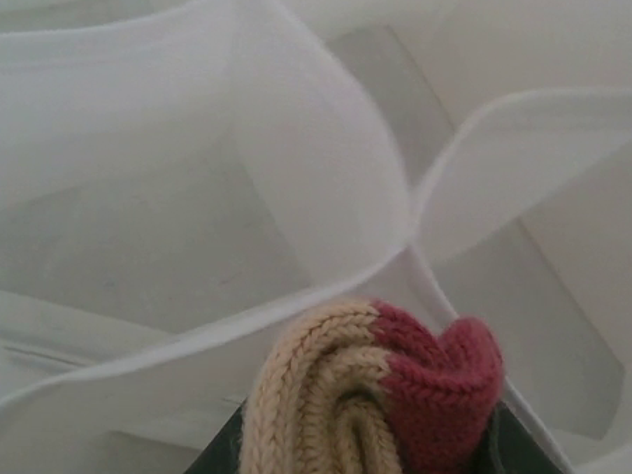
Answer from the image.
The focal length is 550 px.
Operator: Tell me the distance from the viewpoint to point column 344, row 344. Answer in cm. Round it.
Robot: 7cm
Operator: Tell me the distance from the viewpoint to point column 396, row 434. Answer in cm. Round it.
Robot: 7cm
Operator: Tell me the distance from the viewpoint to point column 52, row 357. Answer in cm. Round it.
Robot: 15cm
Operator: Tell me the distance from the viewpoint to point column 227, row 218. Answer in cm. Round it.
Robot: 17cm
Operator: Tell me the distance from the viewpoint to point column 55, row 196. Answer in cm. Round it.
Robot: 16cm
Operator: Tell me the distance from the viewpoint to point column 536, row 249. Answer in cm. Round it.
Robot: 19cm
